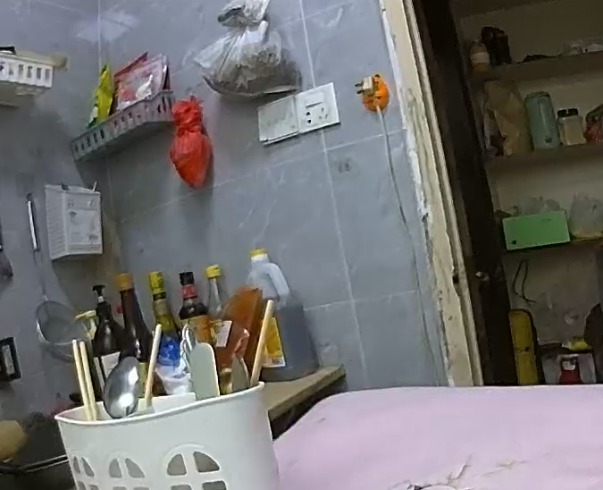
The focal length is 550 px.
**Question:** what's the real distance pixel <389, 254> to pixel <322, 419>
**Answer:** About 0.450m.

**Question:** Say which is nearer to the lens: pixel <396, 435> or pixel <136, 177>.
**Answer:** Pixel <396, 435>.

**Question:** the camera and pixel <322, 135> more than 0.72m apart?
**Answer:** Yes.

